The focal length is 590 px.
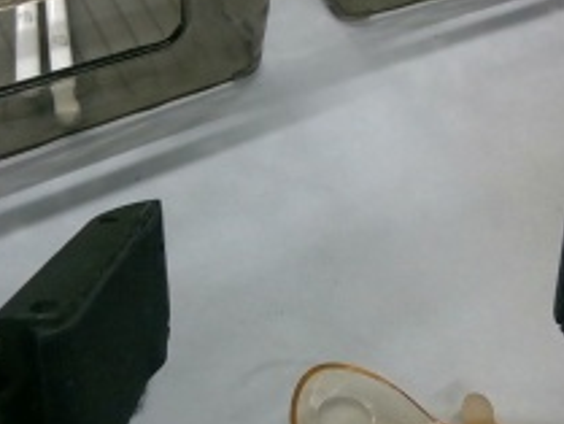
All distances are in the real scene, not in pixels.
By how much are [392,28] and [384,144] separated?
2.34 inches

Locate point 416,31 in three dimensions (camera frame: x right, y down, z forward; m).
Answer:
(0.057, -0.076, 0.241)

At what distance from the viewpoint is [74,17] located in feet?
0.719

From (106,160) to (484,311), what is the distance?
132 millimetres

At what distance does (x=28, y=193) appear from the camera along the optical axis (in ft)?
0.615

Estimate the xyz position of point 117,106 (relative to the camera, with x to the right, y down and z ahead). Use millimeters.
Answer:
(-54, -35, 195)

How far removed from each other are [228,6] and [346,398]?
12.3 cm

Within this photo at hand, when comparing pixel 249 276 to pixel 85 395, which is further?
pixel 249 276

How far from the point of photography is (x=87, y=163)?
0.638 ft

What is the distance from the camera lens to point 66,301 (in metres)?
0.071

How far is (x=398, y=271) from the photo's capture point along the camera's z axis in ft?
0.618

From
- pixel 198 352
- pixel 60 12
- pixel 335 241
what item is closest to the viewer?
pixel 198 352

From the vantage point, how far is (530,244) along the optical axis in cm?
19.8

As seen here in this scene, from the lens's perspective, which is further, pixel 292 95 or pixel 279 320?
pixel 292 95

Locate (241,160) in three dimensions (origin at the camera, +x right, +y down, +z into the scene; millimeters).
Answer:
(-13, -18, 201)

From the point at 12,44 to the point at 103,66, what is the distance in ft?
0.182

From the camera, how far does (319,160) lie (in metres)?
0.205

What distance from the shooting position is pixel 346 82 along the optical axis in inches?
8.77

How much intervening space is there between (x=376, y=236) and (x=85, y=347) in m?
0.135

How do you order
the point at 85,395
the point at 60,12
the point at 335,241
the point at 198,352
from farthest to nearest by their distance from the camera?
the point at 60,12 → the point at 335,241 → the point at 198,352 → the point at 85,395

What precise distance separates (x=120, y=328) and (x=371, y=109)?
15.8 cm

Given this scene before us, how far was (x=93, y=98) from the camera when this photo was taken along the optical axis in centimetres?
18.6

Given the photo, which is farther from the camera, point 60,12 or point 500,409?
point 60,12
